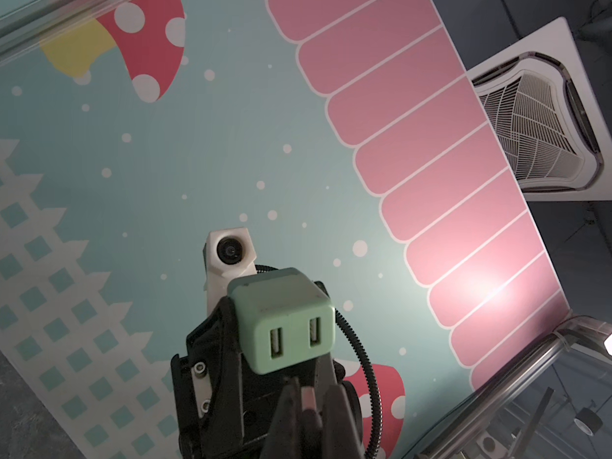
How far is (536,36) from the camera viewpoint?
159.8cm

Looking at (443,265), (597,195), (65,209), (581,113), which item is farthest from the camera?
(597,195)

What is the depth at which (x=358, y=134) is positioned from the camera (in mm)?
631

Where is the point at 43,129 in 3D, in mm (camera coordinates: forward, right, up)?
(541, -427, 153)

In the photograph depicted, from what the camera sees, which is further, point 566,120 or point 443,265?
point 566,120

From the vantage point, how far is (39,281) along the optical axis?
1.808 feet

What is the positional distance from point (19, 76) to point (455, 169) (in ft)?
2.59

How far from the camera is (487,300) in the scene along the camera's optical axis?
0.71 metres

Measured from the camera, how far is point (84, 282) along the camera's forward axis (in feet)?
1.85

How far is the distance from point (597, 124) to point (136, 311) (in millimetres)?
2050

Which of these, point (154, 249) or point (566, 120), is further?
point (566, 120)

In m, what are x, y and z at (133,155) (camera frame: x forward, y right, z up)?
(0.566, -0.294, 0.120)

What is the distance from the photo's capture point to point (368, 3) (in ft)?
2.04

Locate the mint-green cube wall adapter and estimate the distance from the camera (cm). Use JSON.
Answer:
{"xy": [284, 320], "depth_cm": 15.1}

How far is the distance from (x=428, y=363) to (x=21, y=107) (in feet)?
2.81

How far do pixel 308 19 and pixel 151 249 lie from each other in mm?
483

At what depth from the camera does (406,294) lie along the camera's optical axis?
0.67 meters

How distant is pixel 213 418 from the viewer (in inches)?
7.09
